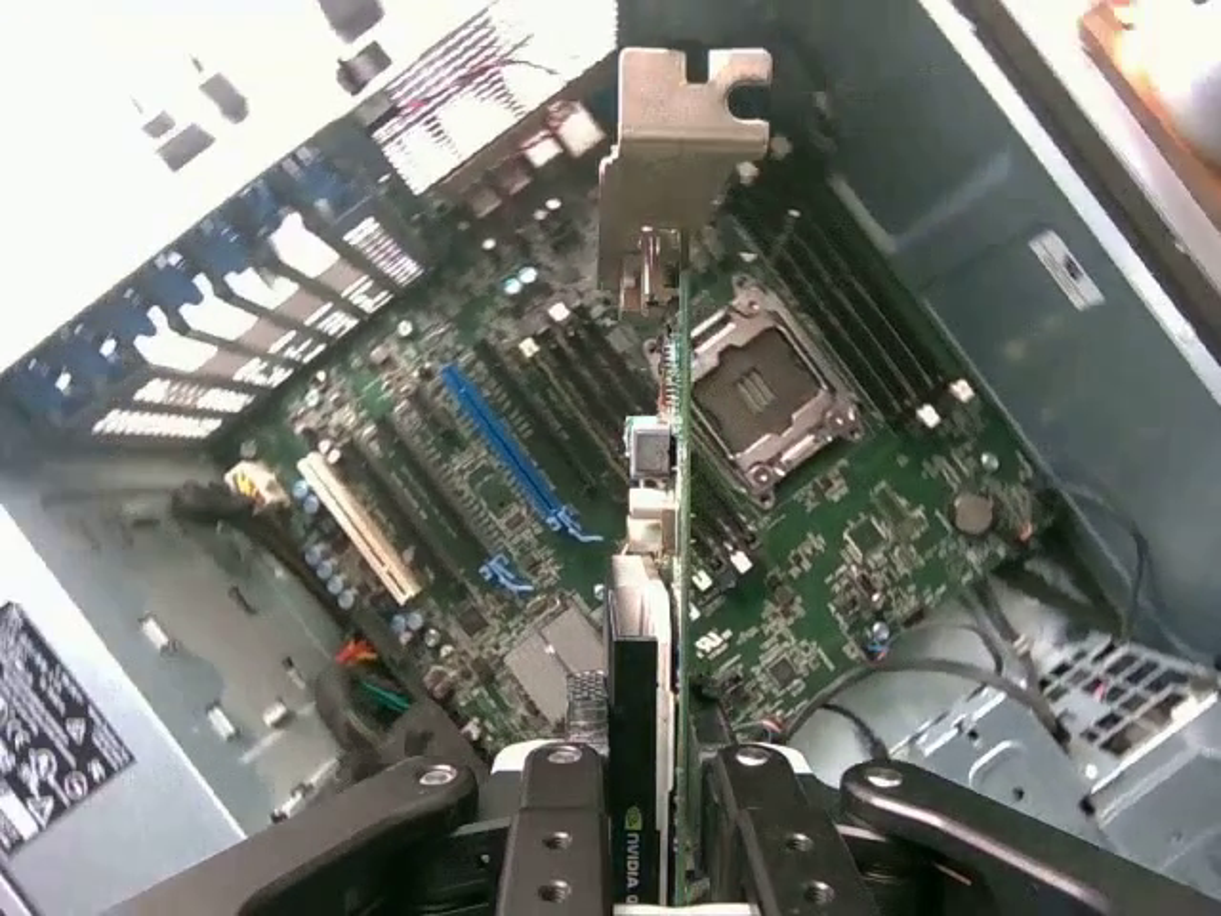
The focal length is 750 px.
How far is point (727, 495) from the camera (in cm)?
37.5
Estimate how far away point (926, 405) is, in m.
0.36
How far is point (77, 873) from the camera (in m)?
0.23
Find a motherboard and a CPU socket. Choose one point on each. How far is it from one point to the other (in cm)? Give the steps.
Motherboard: pixel (451, 466), depth ~ 37.7 cm
CPU socket: pixel (773, 401), depth ~ 37.3 cm
Difference in the image plane ~ 16.4 cm
Depth difference = 37.7 - 37.3 = 0.4 cm
Distance = sqrt(difference in the image plane**2 + depth difference**2) = sqrt(16.4**2 + 0.4**2) = 16.4 cm
